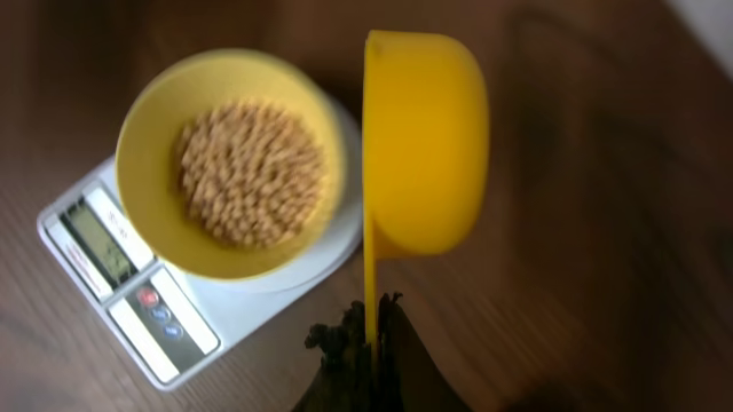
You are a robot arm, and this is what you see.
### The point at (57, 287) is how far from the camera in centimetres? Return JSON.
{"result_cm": 27.1}

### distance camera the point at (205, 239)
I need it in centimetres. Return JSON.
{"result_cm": 22.5}

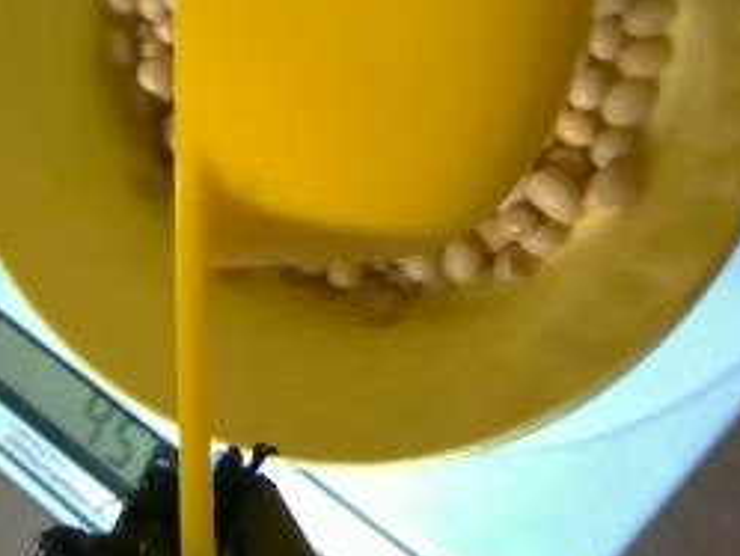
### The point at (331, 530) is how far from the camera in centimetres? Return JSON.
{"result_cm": 20.9}

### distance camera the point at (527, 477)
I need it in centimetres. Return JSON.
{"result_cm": 19.0}

